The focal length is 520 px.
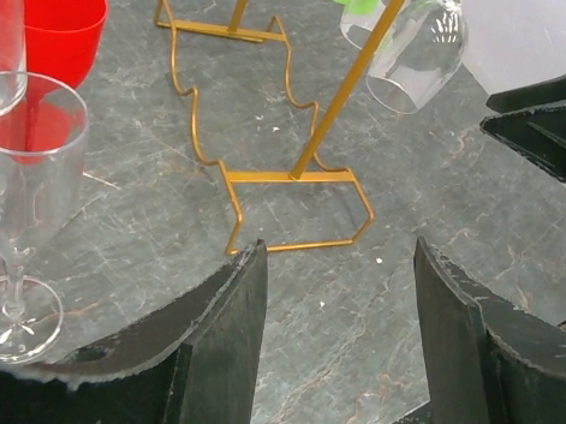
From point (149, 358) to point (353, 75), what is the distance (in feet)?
1.256

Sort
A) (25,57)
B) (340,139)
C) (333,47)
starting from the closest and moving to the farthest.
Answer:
(25,57) → (340,139) → (333,47)

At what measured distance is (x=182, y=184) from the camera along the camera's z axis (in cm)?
53.1

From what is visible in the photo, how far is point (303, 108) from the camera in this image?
0.680 metres

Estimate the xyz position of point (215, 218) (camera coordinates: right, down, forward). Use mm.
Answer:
(-64, 5, 521)

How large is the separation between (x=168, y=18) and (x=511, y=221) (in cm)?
54.0

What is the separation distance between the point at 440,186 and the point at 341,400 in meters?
0.352

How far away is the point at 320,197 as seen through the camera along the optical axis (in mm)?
593

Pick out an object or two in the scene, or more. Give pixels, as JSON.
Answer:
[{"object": "rack", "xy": [311, 139]}]

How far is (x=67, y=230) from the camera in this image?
459 mm

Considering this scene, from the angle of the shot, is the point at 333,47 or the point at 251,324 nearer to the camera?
the point at 251,324

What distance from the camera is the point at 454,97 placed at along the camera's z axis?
86.3 centimetres

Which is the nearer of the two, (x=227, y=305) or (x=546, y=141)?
(x=227, y=305)

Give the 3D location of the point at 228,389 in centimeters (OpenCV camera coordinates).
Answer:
(-1.0, 3.3, 9.9)

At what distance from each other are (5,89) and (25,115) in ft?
0.059

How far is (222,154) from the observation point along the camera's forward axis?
0.578 metres

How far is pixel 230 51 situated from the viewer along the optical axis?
69.4 cm

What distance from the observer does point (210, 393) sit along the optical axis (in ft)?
0.282
